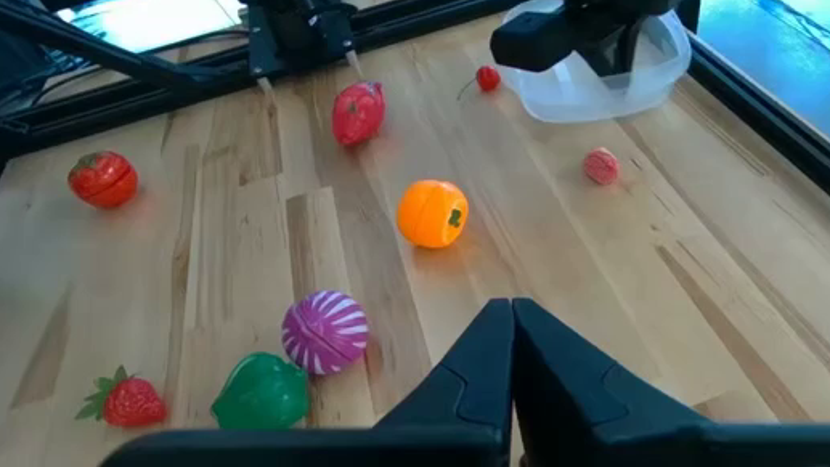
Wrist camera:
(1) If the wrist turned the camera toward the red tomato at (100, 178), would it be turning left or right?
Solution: left
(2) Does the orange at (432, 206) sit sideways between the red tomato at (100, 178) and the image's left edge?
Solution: no
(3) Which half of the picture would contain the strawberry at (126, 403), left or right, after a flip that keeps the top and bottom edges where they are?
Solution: right
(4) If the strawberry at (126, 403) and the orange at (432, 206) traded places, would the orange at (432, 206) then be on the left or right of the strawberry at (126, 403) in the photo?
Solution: left
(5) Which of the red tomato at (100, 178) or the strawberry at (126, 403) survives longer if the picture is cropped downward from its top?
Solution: the strawberry
